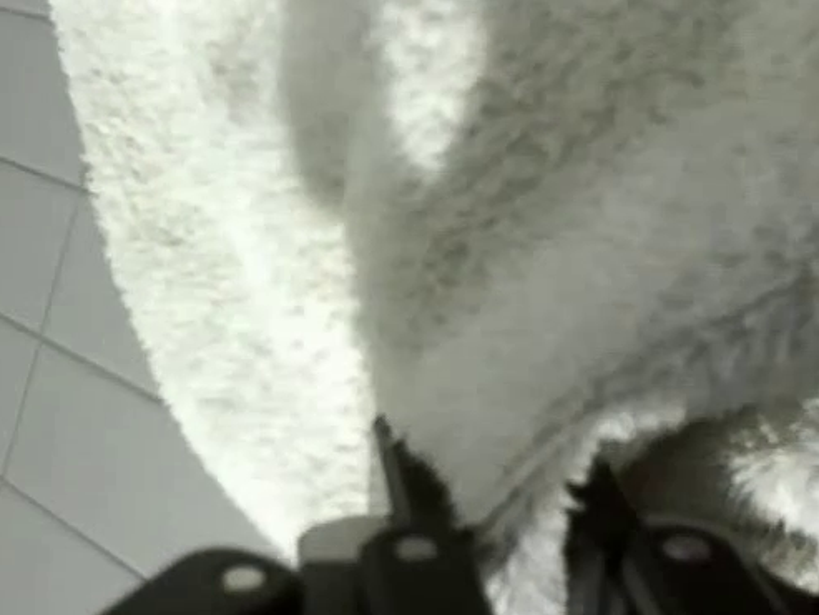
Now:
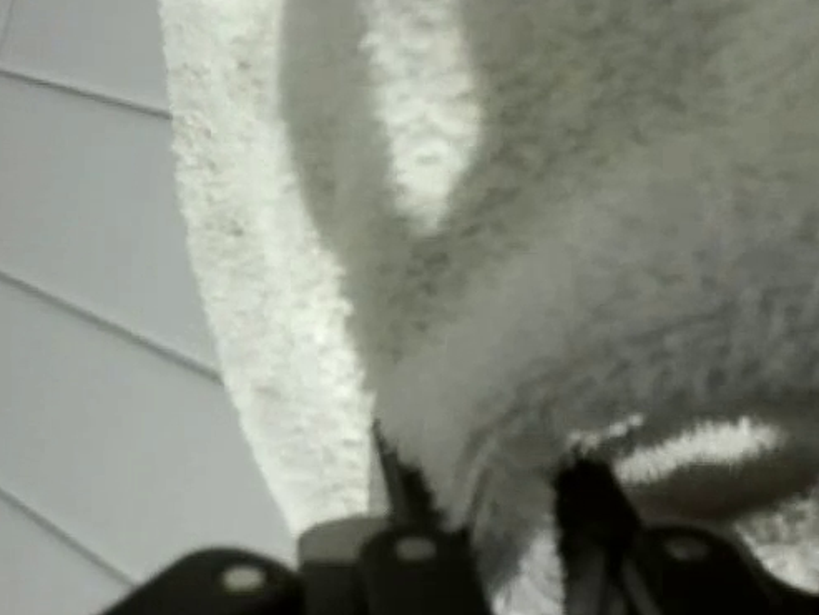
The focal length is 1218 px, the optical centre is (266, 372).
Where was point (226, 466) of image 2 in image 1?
hidden
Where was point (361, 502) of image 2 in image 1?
moved
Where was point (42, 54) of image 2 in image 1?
hidden
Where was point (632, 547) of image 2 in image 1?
on the gripper
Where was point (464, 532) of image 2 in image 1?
on the gripper
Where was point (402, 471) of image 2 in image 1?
on the gripper
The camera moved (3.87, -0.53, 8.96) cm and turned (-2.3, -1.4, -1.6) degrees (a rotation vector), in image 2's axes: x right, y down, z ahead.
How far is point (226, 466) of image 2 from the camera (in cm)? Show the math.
In image 1: hidden, so can't triangulate
Estimated depth ≈ 37.2 cm
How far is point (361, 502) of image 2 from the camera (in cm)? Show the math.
In image 1: it moved, so can't triangulate
Estimated depth ≈ 17.4 cm
